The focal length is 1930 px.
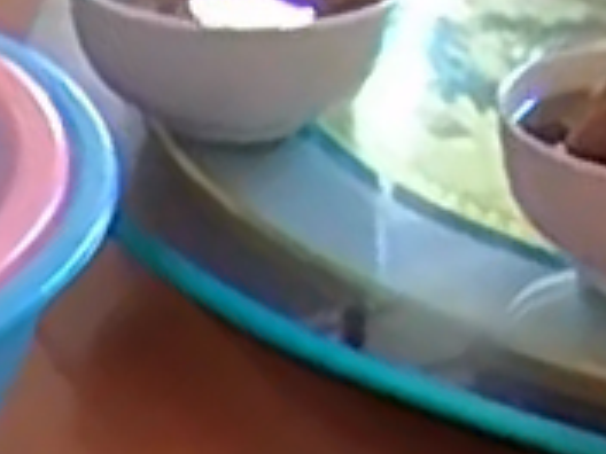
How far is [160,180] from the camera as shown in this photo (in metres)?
0.73

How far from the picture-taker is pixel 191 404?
688 millimetres

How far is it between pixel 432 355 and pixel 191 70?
0.528 feet

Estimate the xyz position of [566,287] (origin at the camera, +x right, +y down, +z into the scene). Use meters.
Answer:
(0.086, 0.020, 0.655)

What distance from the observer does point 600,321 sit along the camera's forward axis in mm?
658

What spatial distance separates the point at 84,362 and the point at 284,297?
9.0cm

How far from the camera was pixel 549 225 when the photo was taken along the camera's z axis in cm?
63.3

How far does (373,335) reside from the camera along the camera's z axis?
648mm

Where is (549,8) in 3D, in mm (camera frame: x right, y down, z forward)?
(109, -98, 884)

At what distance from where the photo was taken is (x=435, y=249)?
2.319 ft

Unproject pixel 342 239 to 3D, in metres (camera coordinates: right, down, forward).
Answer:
(0.015, 0.005, 0.754)

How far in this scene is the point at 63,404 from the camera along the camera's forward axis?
0.71 meters

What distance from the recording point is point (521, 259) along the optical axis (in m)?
0.67

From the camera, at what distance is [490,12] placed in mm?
895
